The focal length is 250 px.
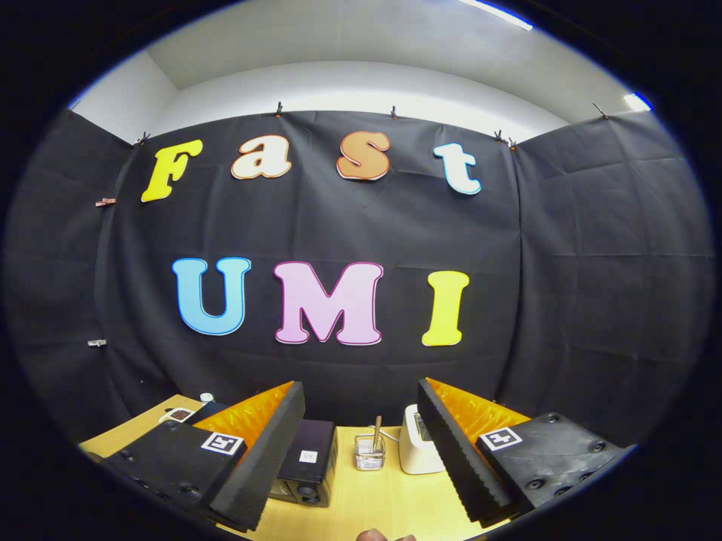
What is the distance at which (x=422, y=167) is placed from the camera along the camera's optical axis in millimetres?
917

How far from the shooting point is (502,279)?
3.043 feet

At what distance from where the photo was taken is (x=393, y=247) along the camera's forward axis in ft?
2.887

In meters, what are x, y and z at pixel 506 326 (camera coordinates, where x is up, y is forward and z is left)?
(-0.274, 0.920, -0.637)

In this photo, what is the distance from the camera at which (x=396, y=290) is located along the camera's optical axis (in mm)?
872

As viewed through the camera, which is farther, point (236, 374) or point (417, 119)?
point (417, 119)

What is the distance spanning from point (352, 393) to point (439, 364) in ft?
1.192

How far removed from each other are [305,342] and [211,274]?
0.457 metres

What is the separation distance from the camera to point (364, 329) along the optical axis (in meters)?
0.851

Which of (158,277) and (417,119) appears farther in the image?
(417,119)

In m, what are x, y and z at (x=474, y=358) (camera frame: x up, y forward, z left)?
(-0.414, 0.890, -0.472)

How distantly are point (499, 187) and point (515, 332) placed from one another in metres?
0.762

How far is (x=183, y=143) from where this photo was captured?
0.802 meters

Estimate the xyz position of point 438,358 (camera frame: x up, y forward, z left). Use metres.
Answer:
(-0.393, 0.873, -0.305)

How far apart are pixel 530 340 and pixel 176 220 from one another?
159.3cm

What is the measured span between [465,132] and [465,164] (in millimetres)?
257

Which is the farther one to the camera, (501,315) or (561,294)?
(501,315)

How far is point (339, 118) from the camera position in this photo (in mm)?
890

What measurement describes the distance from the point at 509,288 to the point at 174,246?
4.649 feet

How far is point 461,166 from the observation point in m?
0.941

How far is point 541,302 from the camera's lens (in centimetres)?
82.4
